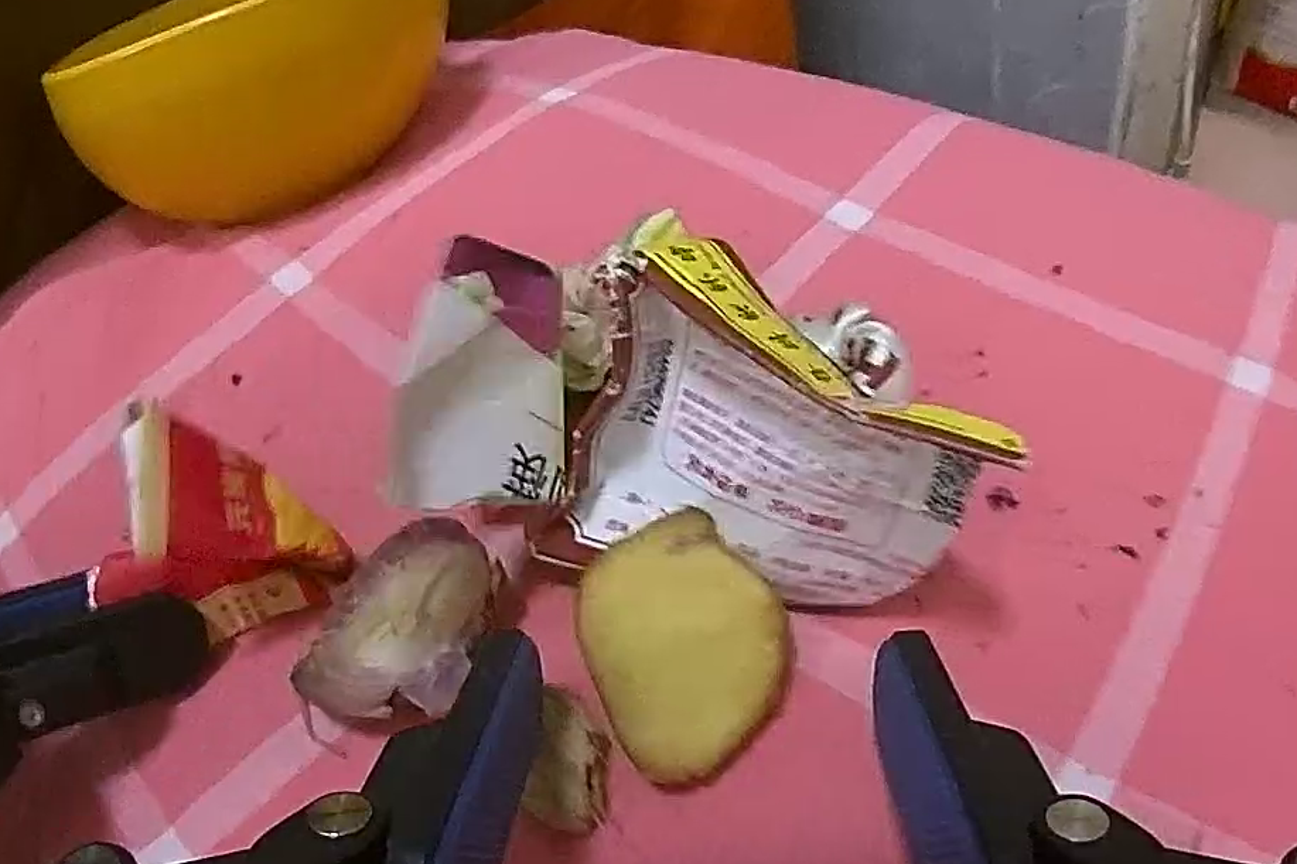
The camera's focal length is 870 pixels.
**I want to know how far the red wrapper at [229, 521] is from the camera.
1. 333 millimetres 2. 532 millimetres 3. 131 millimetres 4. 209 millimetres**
3

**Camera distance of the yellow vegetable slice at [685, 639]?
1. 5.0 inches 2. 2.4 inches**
1

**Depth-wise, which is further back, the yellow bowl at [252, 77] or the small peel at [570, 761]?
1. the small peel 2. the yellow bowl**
2

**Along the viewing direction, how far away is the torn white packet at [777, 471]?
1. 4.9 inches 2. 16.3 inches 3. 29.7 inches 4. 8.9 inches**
1

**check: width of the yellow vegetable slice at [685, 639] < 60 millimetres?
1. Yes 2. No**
1

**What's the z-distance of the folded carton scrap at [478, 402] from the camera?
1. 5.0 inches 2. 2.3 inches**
1

